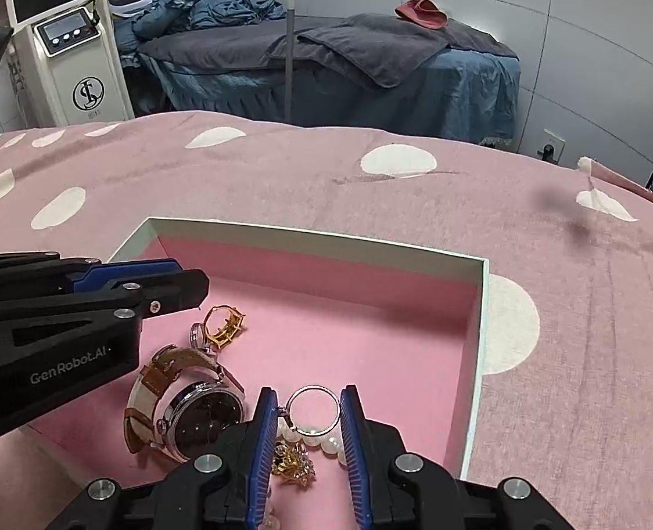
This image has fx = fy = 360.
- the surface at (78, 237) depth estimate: 26.5 cm.
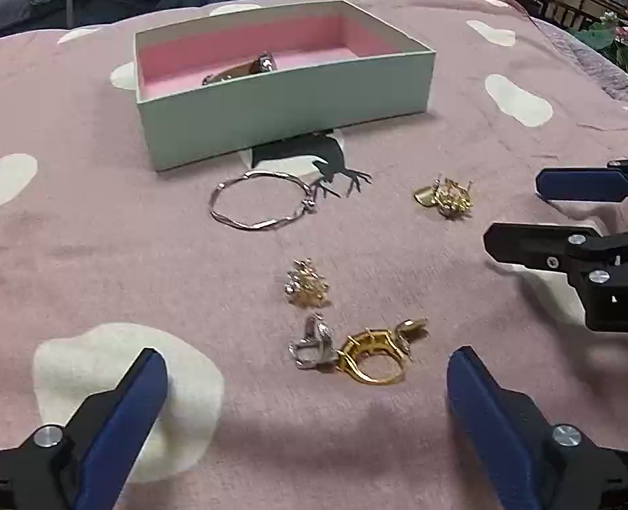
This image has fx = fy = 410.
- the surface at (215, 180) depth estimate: 22.8 cm.
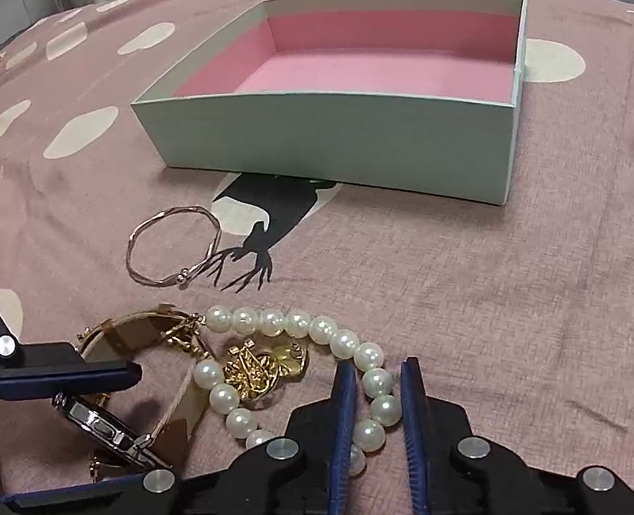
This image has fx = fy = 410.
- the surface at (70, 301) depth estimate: 17.8 cm.
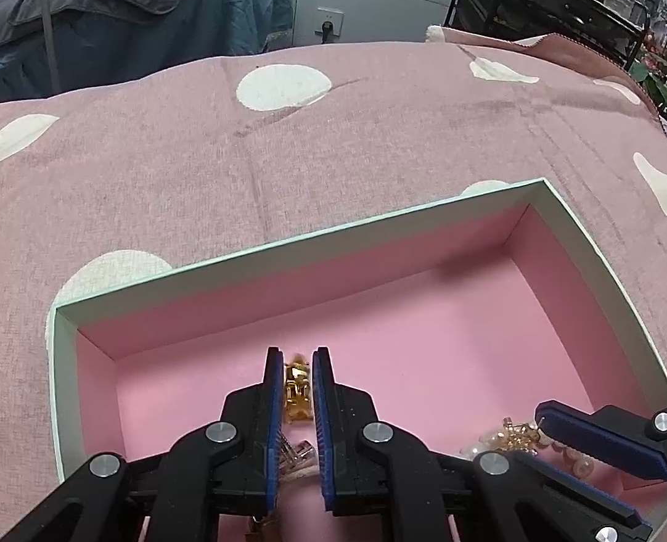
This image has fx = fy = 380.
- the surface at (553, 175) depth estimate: 21.9 cm.
